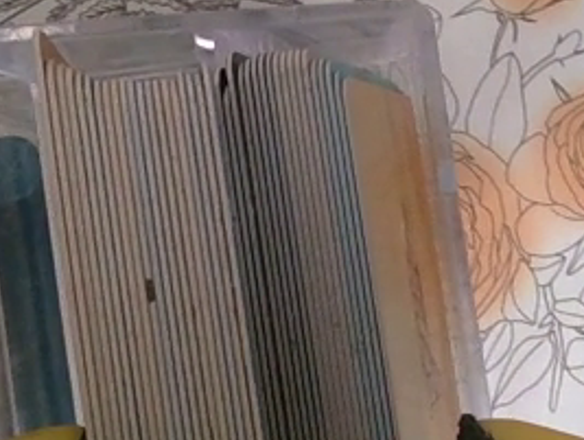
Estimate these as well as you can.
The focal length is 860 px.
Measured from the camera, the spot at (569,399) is 174 mm away.
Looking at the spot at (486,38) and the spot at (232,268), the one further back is the spot at (486,38).
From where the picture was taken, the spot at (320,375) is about 101 mm away.
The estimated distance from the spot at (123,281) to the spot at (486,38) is 105 mm.
